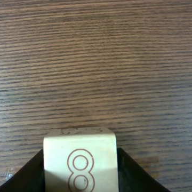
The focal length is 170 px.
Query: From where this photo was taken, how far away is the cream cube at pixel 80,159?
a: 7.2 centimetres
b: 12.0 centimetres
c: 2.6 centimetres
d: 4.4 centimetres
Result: a
